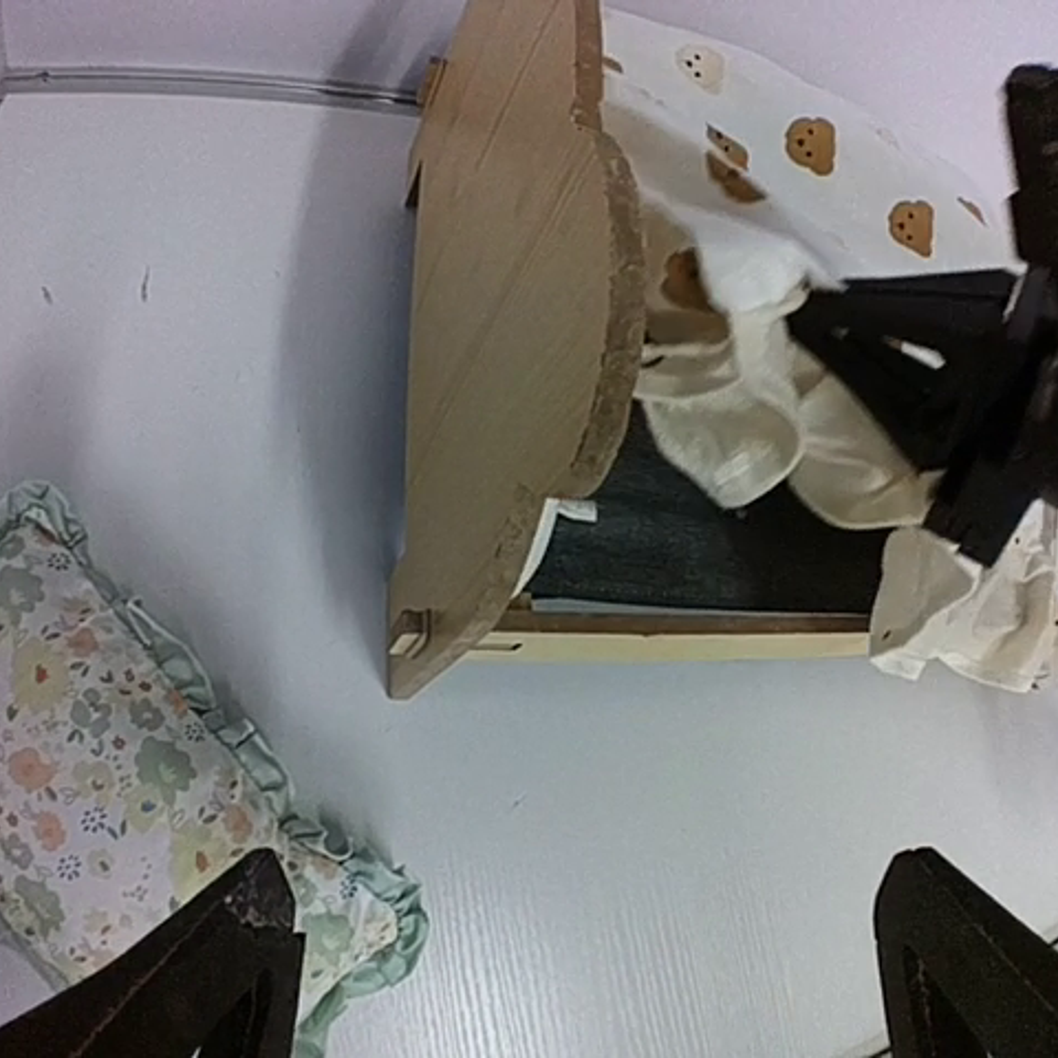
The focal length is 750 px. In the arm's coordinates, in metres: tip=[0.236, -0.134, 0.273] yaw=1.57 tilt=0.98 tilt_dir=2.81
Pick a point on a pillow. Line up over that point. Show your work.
Pillow: pixel (87, 783)
Spot straight below the gripper: (355, 867)
Gap right in the image ≈ -0.110 m
Gap up in the image ≈ 0.017 m
Image right, in the arm's axes = (cos(yaw), sin(yaw)) = (cos(1.57), sin(1.57)) = (0.001, 1.000)
Image up, in the arm's axes = (-sin(yaw), cos(yaw)) = (-1.000, 0.001)
Move = gap right × image right + gap up × image up = -0.110 × (0.001, 1.000) + 0.017 × (-1.000, 0.001) = (-0.017, -0.110) m
Goal = tip + move = (0.236, -0.134) + (-0.017, -0.110) = (0.219, -0.244) m
Distance to move = √((-0.017)² + (-0.110)²) = 0.111 m
Lined up already (within 0.02 m)? 0.111 ≥ 0.02, so no
